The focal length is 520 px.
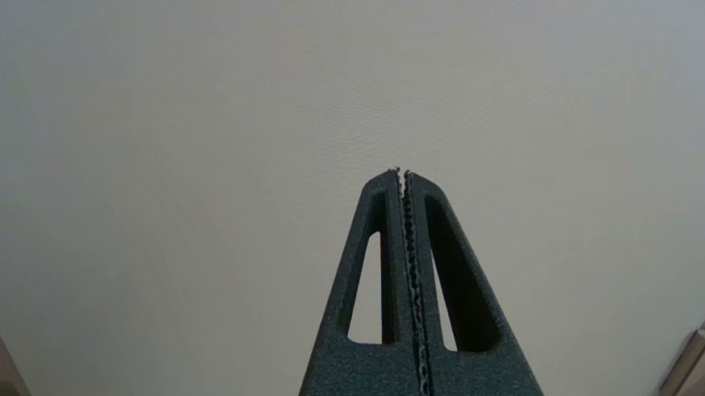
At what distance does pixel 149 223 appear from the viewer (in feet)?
1.949

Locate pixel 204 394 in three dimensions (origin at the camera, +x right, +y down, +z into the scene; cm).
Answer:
(-22.3, 29.7, 77.1)

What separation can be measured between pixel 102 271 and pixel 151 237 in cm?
9.9

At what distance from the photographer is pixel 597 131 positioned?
482mm

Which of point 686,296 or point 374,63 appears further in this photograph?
point 686,296

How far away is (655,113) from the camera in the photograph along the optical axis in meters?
0.466

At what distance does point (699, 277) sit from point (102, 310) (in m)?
0.731

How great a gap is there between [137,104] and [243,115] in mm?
107

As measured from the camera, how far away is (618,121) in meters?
0.475

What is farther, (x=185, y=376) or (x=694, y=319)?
(x=185, y=376)

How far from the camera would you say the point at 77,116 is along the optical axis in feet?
1.730

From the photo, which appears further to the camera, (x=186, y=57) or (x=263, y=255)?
(x=263, y=255)

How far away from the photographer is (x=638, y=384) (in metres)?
0.676

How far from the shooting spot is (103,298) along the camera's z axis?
67.4 centimetres

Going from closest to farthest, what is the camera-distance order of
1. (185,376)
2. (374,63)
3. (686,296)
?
1. (374,63)
2. (686,296)
3. (185,376)

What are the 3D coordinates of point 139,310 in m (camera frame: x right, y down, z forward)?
(-0.282, 0.150, 0.680)

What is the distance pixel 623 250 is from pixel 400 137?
0.275 metres

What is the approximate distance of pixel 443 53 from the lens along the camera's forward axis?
45.8 centimetres

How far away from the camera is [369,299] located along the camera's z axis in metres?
0.627

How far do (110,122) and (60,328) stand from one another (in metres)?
0.364

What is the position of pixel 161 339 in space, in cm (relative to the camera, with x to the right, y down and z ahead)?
(-26.5, 19.7, 70.9)

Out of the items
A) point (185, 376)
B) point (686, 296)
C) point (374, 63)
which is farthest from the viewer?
point (185, 376)

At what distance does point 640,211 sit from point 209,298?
19.81 inches
